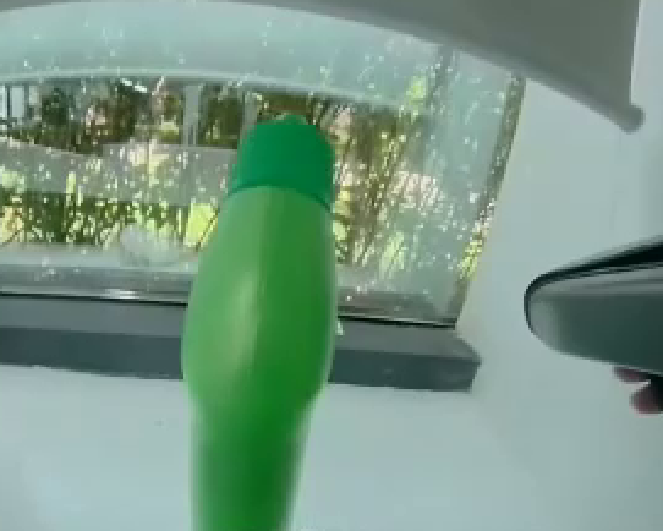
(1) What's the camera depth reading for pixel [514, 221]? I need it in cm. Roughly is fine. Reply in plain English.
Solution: Pixel [514, 221] sits about 42 cm away.
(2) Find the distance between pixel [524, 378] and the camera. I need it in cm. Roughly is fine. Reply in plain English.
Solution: It's roughly 36 cm from the lens.
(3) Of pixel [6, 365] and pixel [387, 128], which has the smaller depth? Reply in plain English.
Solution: The nearer one is pixel [6, 365].
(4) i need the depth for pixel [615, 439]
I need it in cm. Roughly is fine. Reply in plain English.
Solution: Estimated at 25 cm.
